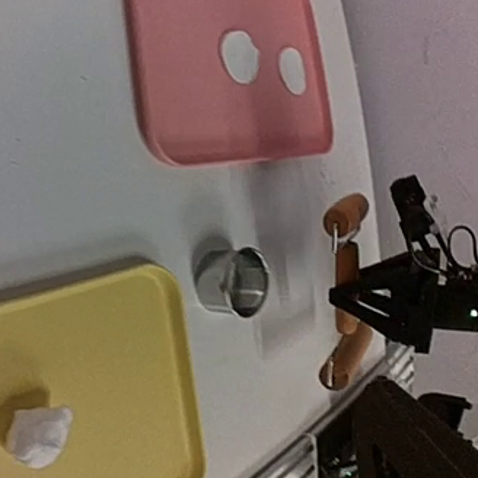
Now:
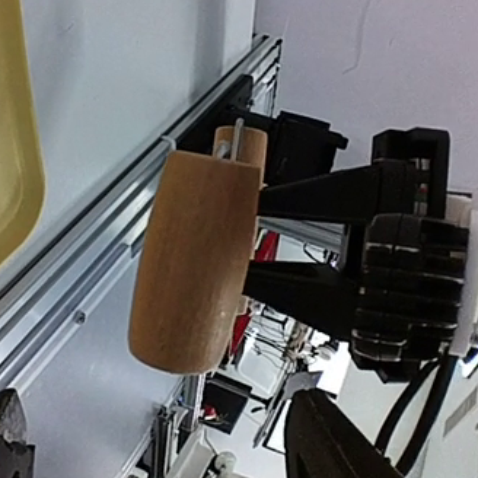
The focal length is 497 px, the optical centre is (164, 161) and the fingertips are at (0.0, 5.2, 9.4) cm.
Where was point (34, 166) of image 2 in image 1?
[198, 454]
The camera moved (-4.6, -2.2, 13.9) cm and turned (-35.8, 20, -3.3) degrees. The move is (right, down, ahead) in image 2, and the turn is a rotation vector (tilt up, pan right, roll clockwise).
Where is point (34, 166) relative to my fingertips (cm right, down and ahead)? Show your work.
In image 1: (198, 454)
Lens distortion: too large to triangulate
Depth ≈ 29.7 cm
Right of the camera = (x − centre x) × depth / focal length = (34 − 164) × 29.7 / 497 = -7.8 cm
Down from the camera = (y − centre y) × depth / focal length = (166 − 161) × 29.7 / 497 = 0.3 cm
From the fingertips = (right, down, depth) − fingertips = (-7.8, 0.3, 29.7) − (0.0, 5.2, 9.4) = (-7.8, -4.9, 20.3) cm
Is that point where the fingertips would close? no
